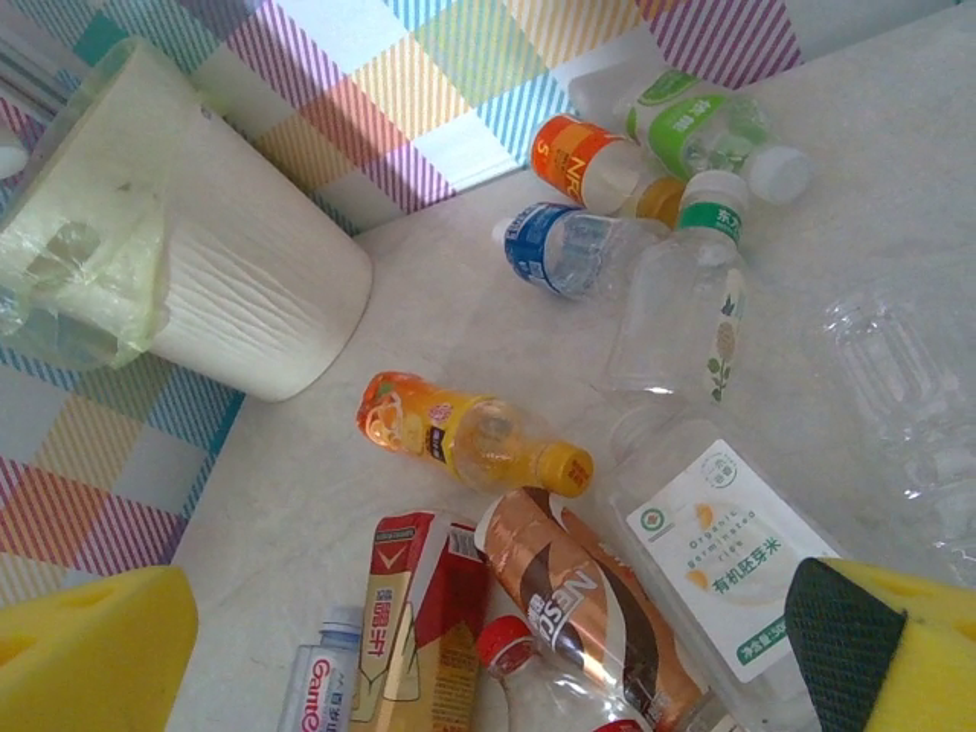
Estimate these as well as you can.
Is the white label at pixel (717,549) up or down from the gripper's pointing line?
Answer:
down
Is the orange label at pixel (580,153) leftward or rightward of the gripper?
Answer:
right
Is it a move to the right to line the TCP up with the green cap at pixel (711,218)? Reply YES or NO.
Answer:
YES
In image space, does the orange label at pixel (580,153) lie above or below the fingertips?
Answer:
above
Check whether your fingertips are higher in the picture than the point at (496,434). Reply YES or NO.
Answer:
NO
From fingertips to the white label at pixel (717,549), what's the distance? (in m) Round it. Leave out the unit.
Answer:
0.20
